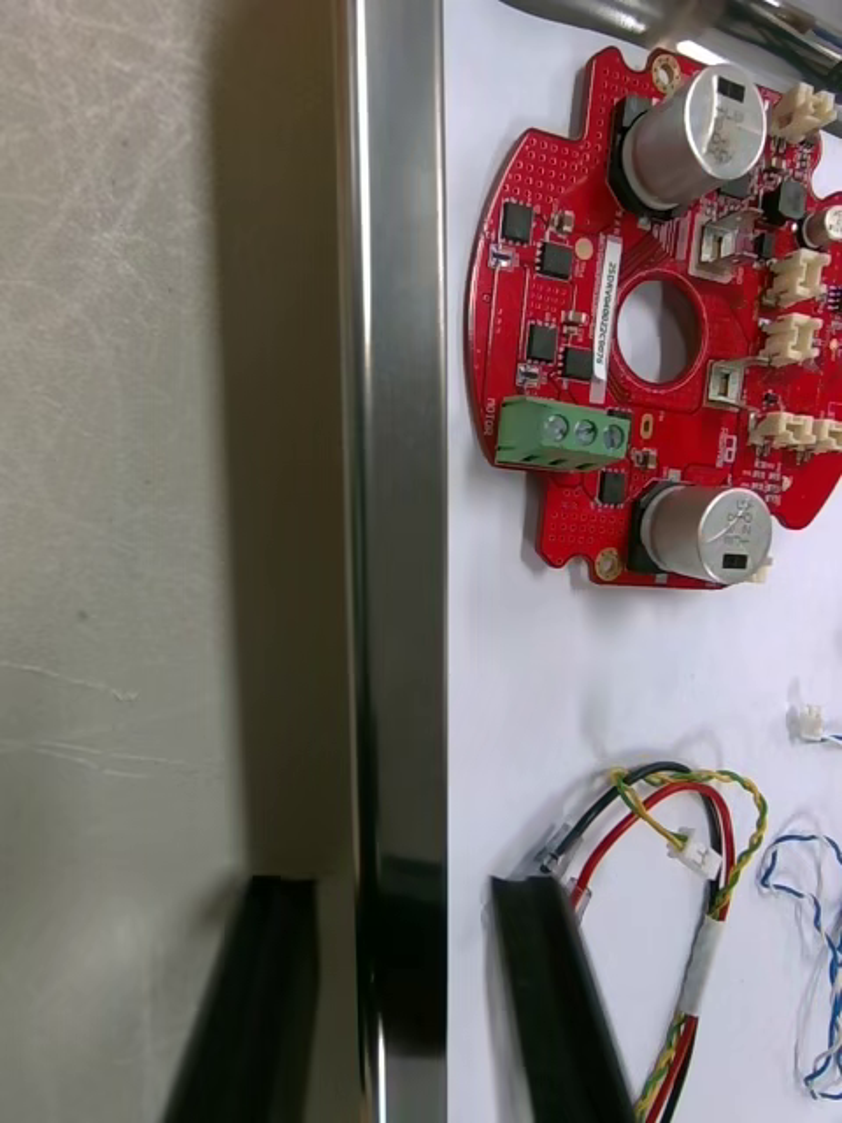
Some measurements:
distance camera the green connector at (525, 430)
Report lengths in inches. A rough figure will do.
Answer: Somewhere near 4 inches.
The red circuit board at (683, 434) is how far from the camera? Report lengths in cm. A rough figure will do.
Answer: The depth is 13 centimetres.
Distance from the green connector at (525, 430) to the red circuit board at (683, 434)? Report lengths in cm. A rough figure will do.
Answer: I'd say 4 centimetres.
